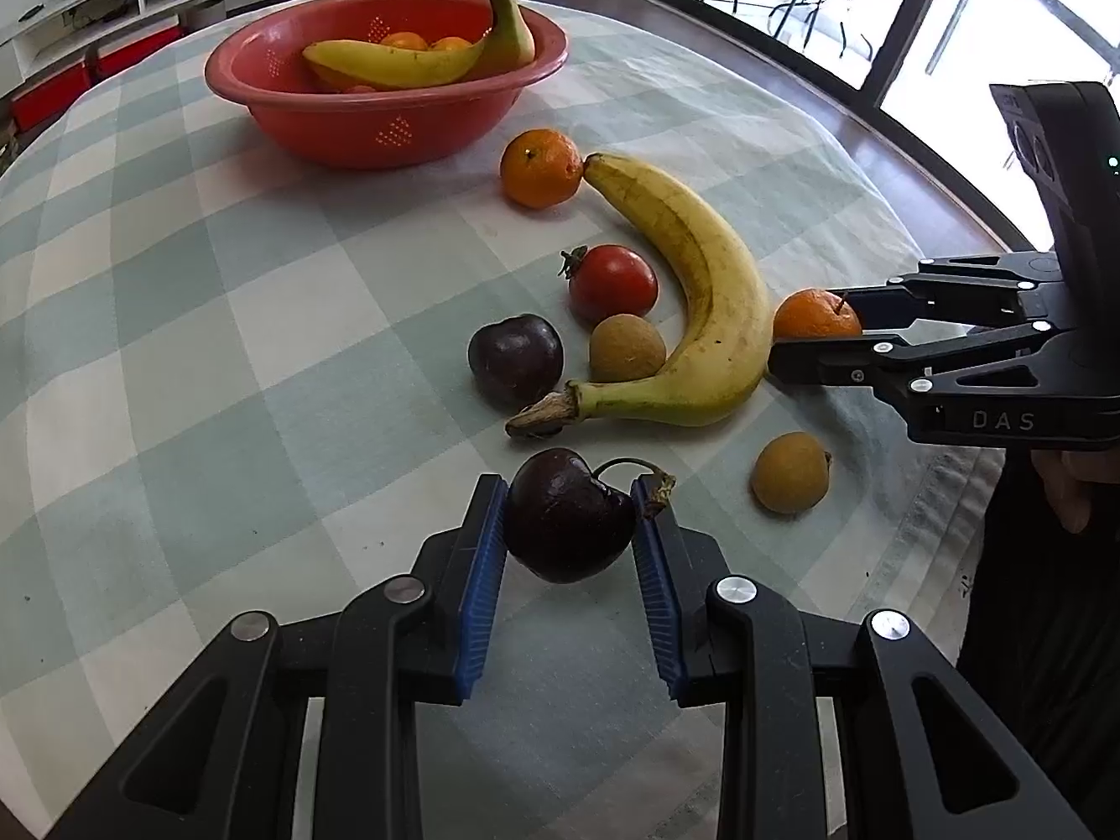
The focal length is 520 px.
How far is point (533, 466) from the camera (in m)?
0.113
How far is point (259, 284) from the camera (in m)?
0.181
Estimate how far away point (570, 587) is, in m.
0.139
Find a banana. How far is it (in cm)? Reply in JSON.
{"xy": [711, 373], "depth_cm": 16.2}
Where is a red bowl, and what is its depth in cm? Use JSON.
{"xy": [372, 130], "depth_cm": 19.6}
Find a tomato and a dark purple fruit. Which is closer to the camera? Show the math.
Tomato: pixel (609, 278), depth ≈ 18.0 cm
Dark purple fruit: pixel (516, 357), depth ≈ 15.9 cm
Compare the depths: 15.9 < 18.0
Closer: dark purple fruit
